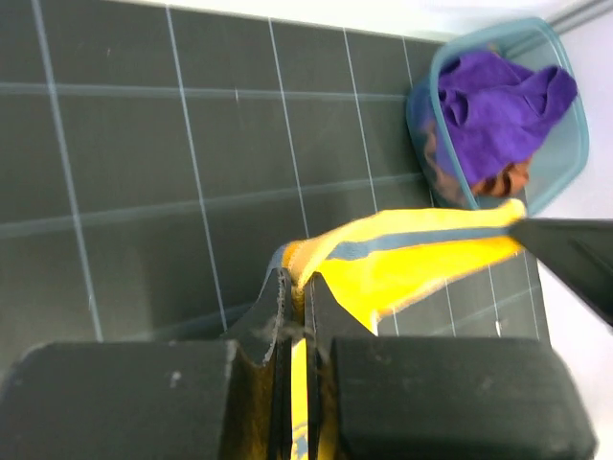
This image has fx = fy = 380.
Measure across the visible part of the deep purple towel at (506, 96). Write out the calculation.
Actual size ≈ 17.4 cm
Edge pixels: (488, 50), (530, 155)
Size in the image = sqrt((530 - 488)^2 + (155 - 50)^2) = 113 px
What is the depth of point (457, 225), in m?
0.233
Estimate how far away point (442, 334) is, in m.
0.513
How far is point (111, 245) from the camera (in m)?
0.314
